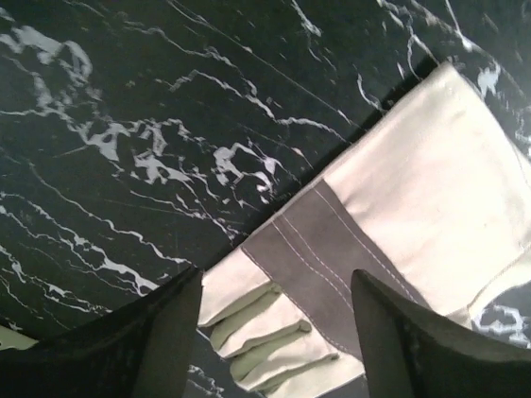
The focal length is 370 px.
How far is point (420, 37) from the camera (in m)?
0.184
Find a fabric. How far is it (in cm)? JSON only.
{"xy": [433, 205], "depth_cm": 20.3}
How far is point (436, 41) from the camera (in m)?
0.184
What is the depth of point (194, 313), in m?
0.136
